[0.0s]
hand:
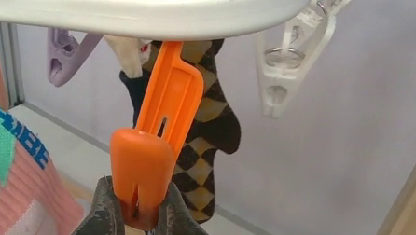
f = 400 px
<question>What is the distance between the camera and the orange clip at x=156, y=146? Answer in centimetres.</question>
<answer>~10.7 centimetres</answer>
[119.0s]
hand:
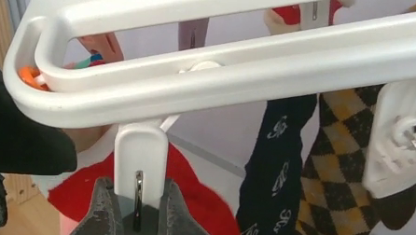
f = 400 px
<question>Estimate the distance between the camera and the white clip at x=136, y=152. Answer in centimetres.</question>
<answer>~11.7 centimetres</answer>
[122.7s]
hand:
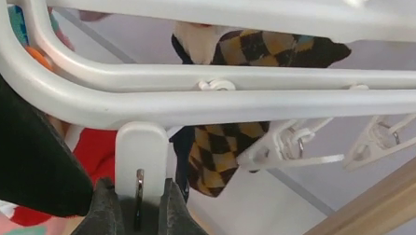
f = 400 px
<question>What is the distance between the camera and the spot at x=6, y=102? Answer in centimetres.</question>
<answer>~11.8 centimetres</answer>
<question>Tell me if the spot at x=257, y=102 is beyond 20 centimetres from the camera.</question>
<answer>no</answer>
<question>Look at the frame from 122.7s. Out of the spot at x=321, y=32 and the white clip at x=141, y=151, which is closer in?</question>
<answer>the white clip at x=141, y=151</answer>
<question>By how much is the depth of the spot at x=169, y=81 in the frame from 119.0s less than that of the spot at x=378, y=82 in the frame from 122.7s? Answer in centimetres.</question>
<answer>6.4 centimetres</answer>
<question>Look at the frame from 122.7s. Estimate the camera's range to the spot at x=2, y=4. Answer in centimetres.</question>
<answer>~12.1 centimetres</answer>
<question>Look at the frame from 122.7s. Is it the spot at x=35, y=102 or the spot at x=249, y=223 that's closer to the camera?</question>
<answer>the spot at x=35, y=102</answer>
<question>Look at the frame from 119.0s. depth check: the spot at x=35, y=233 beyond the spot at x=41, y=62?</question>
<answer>yes</answer>
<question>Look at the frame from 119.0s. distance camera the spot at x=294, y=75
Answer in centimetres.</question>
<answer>~12.3 centimetres</answer>
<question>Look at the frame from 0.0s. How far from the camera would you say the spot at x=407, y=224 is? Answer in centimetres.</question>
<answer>~24.1 centimetres</answer>
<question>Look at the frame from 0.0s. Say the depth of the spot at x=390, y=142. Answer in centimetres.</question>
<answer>~53.6 centimetres</answer>
